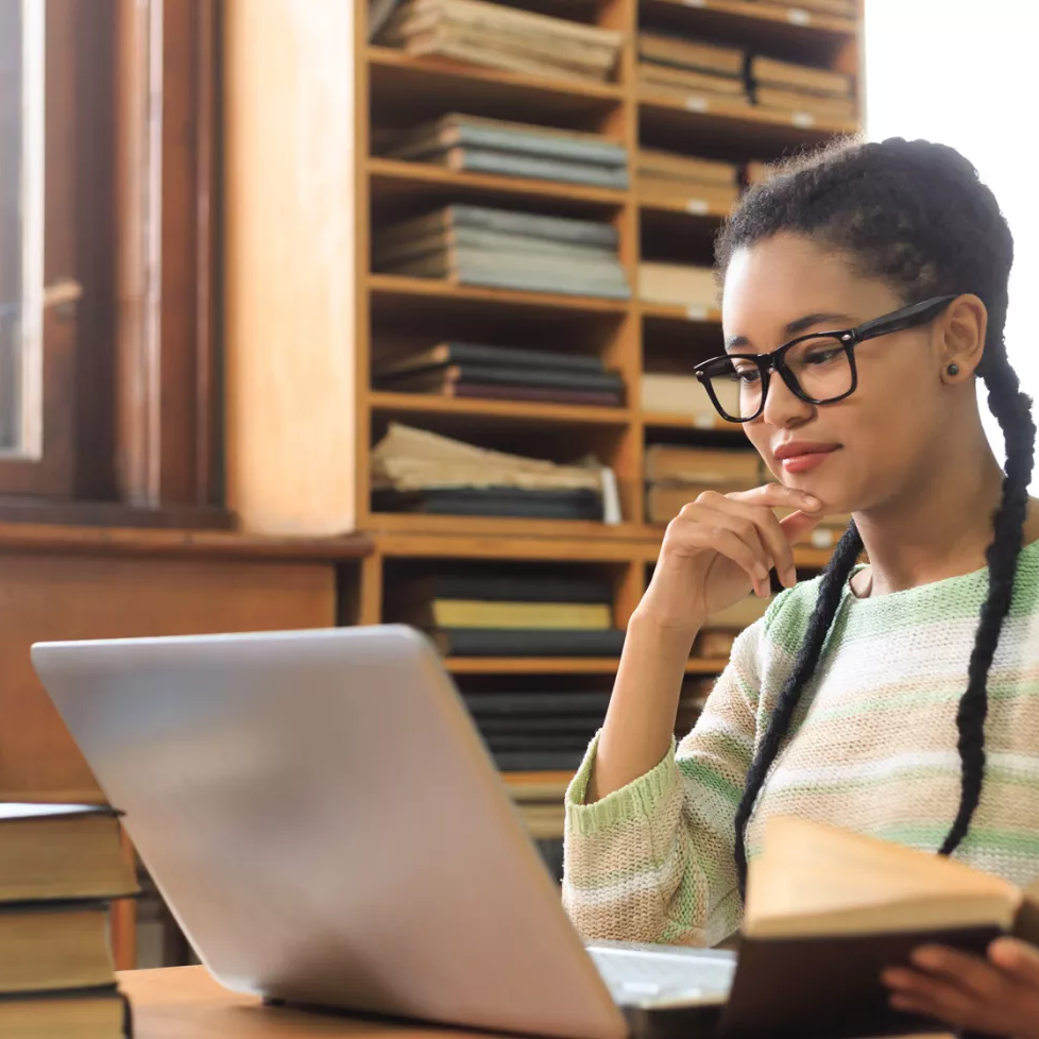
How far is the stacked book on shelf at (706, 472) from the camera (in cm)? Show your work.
Opposite edges: (644, 477), (767, 477)
Real size ≈ 20.3 cm
Apparent size = 767 - 644 = 123 px
Focal length ≈ 1800 px
Distance from the camera = focal length × real size / apparent size = 1800 × 20.3 / 123 = 297.1 cm
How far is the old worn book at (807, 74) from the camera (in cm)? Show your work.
Opposite edges: (747, 68), (853, 89)
Real size ≈ 19.1 cm
Apparent size = √((853 - 747)² + (89 - 68)²) = 108 px
Distance from the camera = focal length × real size / apparent size = 1800 × 19.1 / 108 = 318.3 cm
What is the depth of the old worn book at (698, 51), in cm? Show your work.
Opposite edges: (637, 45), (745, 65)
Real size ≈ 18.9 cm
Apparent size = √((745 - 637)² + (65 - 45)²) = 110 px
Distance from the camera = focal length × real size / apparent size = 1800 × 18.9 / 110 = 309.3 cm
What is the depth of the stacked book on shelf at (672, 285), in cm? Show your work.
Opposite edges: (636, 281), (719, 289)
Real size ≈ 13.9 cm
Apparent size = √((719 - 636)² + (289 - 281)²) = 83 px
Distance from the camera = focal length × real size / apparent size = 1800 × 13.9 / 83 = 301.4 cm
